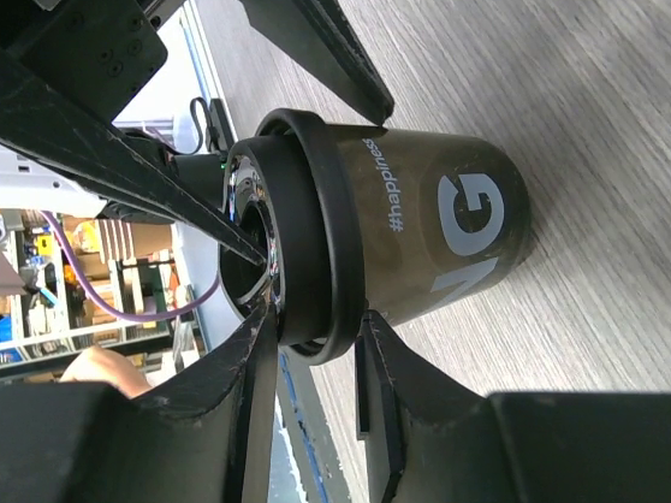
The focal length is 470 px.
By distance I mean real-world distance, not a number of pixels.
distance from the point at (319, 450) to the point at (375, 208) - 34.8 centimetres
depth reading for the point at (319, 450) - 42.3 centimetres
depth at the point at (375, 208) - 13.5 centimetres
